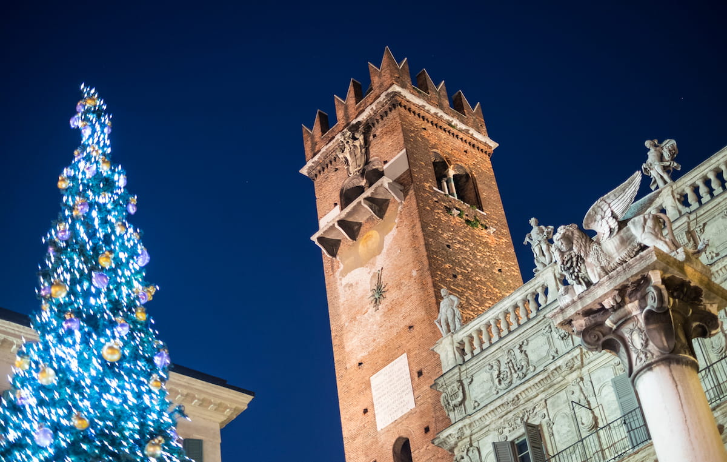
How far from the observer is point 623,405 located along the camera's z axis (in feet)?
66.1

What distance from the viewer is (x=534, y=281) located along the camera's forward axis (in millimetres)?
23219

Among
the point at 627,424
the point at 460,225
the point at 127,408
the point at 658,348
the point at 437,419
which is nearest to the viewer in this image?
the point at 658,348

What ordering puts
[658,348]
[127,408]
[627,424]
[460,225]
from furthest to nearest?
[460,225]
[627,424]
[127,408]
[658,348]

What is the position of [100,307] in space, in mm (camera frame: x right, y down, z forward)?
(-4415, 1288, 15938)

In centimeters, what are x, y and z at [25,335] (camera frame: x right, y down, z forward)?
(-739, 228, 2070)

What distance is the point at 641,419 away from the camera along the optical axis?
63.0ft

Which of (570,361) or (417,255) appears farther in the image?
(417,255)

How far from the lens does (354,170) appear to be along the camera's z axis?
114ft

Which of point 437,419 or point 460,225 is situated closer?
point 437,419

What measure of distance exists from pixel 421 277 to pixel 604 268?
17902 millimetres

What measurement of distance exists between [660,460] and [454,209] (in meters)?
22.4

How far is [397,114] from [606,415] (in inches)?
664

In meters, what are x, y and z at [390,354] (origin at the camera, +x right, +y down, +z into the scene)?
(0.85, 3.92, 30.00)

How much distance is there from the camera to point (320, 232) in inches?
1339

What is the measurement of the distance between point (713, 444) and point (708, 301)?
2.12m

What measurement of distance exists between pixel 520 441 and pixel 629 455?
3551mm

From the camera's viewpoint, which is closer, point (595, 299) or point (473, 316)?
point (595, 299)

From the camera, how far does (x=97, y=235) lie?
1666 cm

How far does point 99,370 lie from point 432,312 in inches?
593

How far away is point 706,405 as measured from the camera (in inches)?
450

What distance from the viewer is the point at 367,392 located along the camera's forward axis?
30.2 metres

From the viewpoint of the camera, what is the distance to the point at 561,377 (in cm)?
2180
